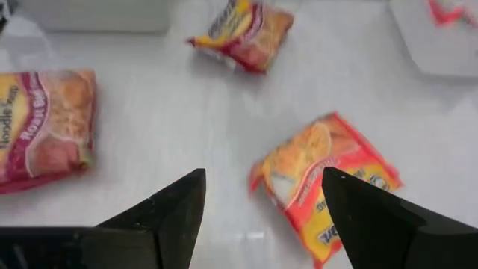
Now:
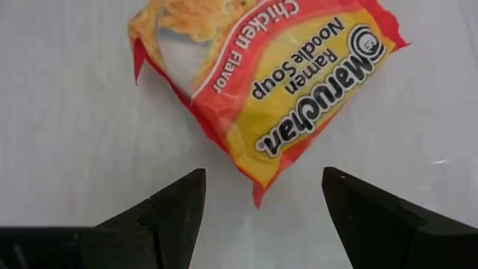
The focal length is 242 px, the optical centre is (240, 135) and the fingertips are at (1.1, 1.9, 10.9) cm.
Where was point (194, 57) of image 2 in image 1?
[288, 187]
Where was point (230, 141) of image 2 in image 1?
[304, 232]
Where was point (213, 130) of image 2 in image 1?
[296, 226]
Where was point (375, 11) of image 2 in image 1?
[384, 164]
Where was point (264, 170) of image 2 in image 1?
[322, 252]
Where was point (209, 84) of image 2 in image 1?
[295, 200]
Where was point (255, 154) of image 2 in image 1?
[317, 241]
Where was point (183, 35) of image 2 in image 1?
[283, 175]
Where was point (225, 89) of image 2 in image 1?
[303, 204]
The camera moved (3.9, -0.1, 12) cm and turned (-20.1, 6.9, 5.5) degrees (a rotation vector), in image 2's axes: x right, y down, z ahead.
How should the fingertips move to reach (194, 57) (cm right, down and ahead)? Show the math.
Match in image 1: (288, 187)
Lens distortion: small
Corrected for the turn = (288, 187) rotated by (20.1, -6.9, -5.5) degrees = (258, 98)
Shift in x = 258 − 194 = 64 px
Pixels from centre = 258 − 240 = 18 px
Depth = (focal length × move right − pixels from centre × move ahead) / shift = (242 × 3.9 − 18 × 12) / 64 = (943.8 − 216) / 64 = 727.8 / 64 = 11.4 cm
Right of the camera = (x − centre x) × depth / focal length = (194 − 240) × 11.4 / 242 = -2.2 cm
Down from the camera = (y − centre y) × depth / focal length = (57 − 135) × 11.4 / 242 = -3.7 cm
From the fingertips = (right, down, depth) − fingertips = (-2.2, -3.7, 11.4) − (1.1, 1.9, 10.9) = (-3.3, -5.6, 0.5) cm
Would closing now pinch that exact spot? no
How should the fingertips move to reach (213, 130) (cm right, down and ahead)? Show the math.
Match in image 1: (296, 226)
Lens distortion: small
Corrected for the turn = (296, 226) rotated by (20.1, -6.9, -5.5) degrees = (267, 132)
Shift in x = 267 − 213 = 54 px
Pixels from centre = 267 − 240 = 27 px
Depth = (focal length × move right − pixels from centre × move ahead) / shift = (242 × 3.9 − 27 × 12) / 54 = (943.8 − 324) / 54 = 619.8 / 54 = 11.5 cm
Right of the camera = (x − centre x) × depth / focal length = (213 − 240) × 11.5 / 242 = -1.3 cm
Down from the camera = (y − centre y) × depth / focal length = (130 − 135) × 11.5 / 242 = -0.2 cm
From the fingertips = (right, down, depth) − fingertips = (-1.3, -0.2, 11.5) − (1.1, 1.9, 10.9) = (-2.4, -2.1, 0.6) cm
Would closing now pinch that exact spot? maybe
